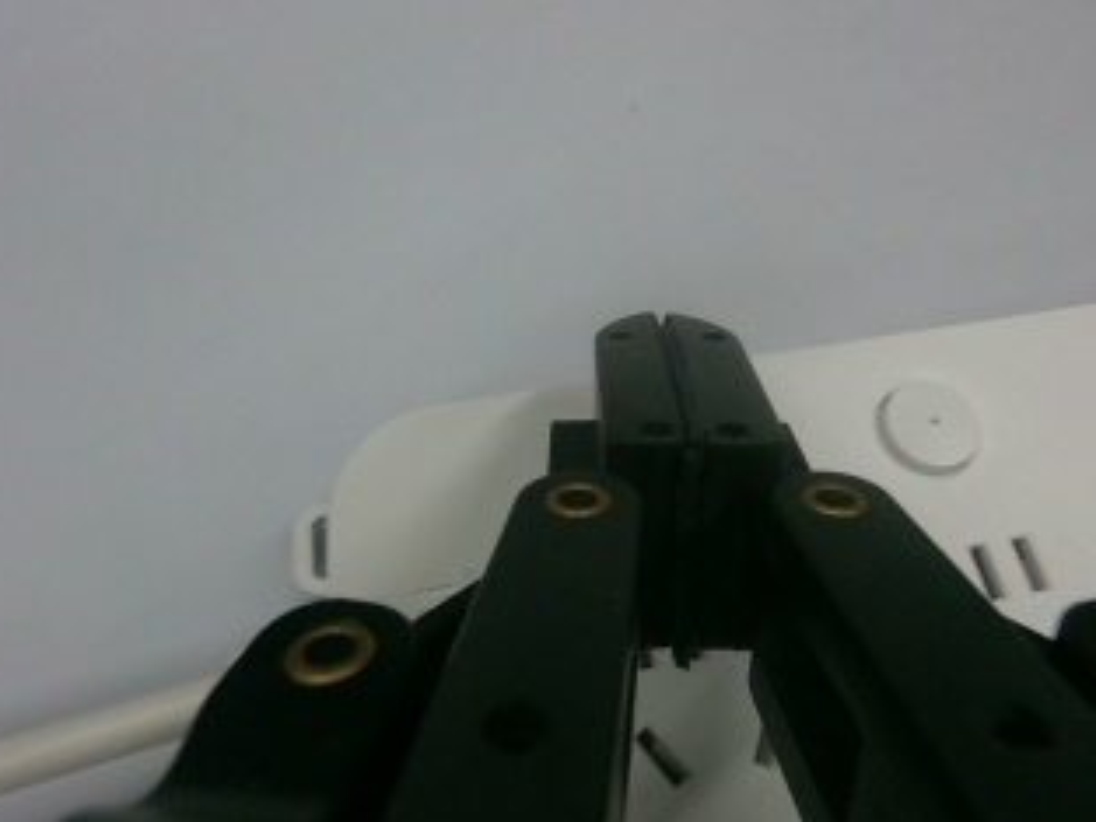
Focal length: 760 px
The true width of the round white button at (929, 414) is 1.5 cm.
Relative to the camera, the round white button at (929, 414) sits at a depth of 11.7 cm.
